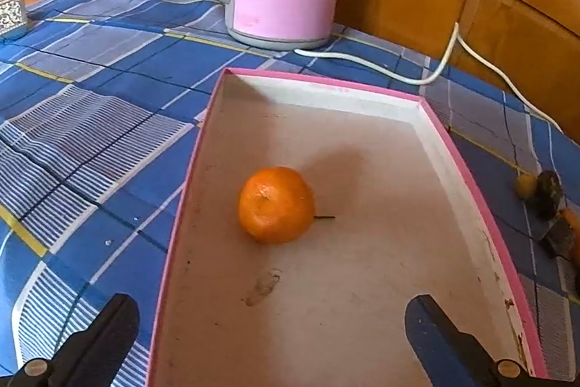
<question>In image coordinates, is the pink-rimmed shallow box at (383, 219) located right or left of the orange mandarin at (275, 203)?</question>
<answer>Right.</answer>
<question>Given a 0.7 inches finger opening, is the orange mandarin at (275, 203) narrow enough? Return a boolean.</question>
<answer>False</answer>
